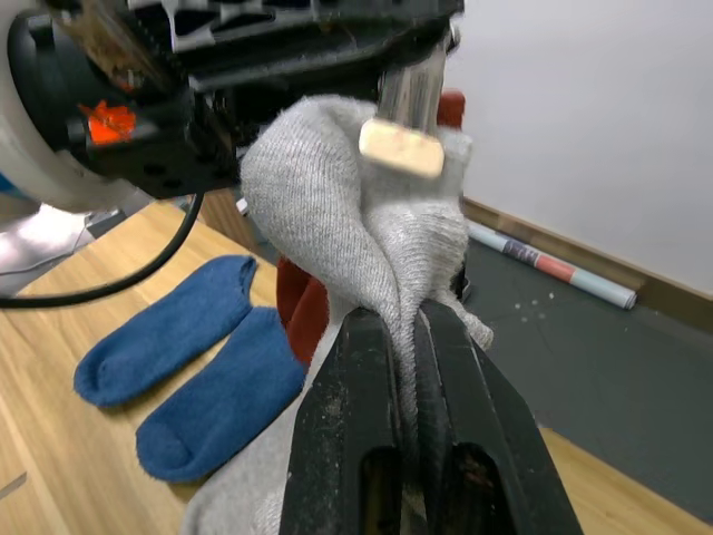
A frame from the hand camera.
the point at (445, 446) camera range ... 6 cm
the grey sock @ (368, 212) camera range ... 10 cm
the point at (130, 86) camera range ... 11 cm
